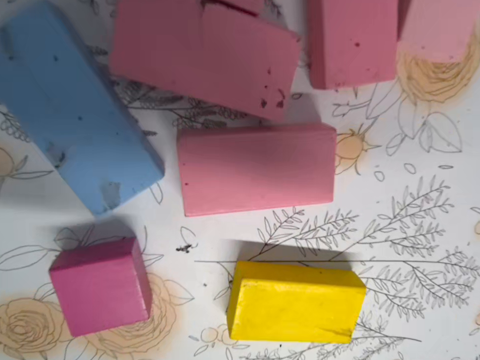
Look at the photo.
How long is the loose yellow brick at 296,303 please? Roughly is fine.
6 cm
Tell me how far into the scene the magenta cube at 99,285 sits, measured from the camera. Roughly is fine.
13 cm
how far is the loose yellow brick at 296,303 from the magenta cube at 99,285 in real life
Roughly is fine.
8 cm
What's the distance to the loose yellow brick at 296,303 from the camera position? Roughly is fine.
15 cm
